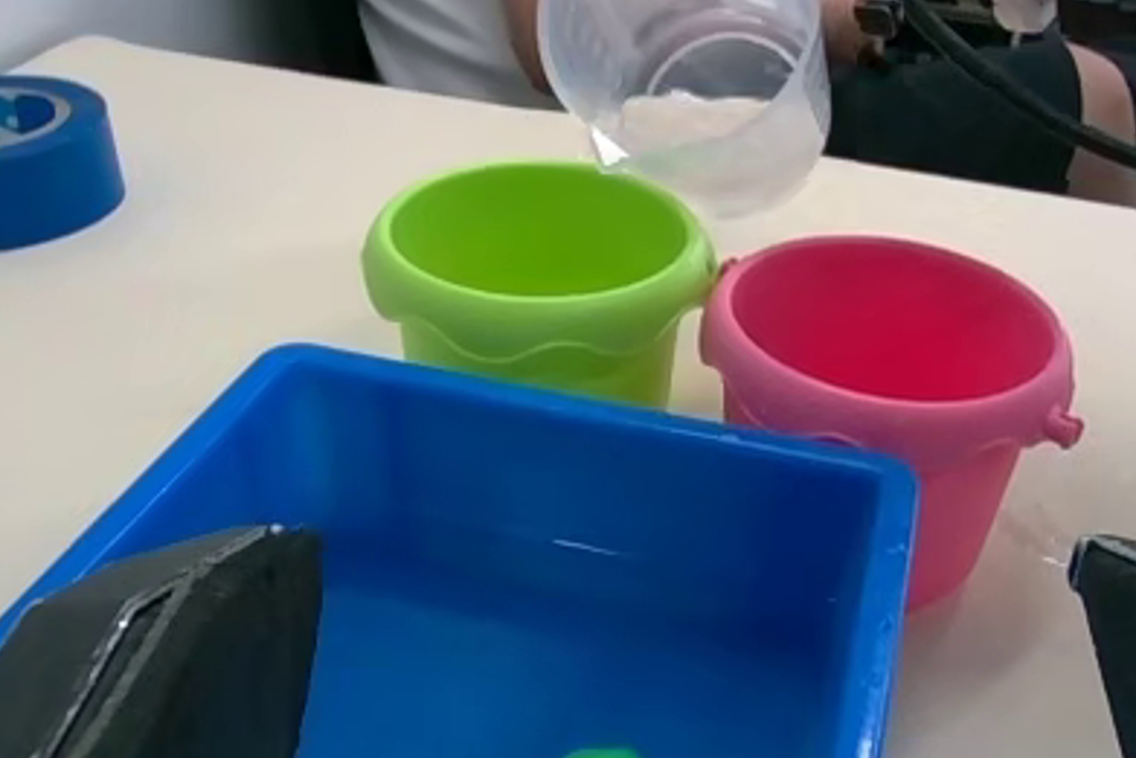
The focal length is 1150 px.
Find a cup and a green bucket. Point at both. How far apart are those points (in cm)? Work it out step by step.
Cup: at (687, 27), depth ≈ 41.4 cm
Green bucket: at (538, 268), depth ≈ 43.8 cm
Offset across the image ≈ 10.0 cm
Depth offset = 43.8 - 41.4 = 2.4 cm
Total distance = √(offset across the image² + depth offset²) = √(10.0² + 2.4²) = 10.3 cm
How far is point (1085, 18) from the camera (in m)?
0.358
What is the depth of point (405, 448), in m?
0.340
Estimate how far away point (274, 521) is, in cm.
33.8
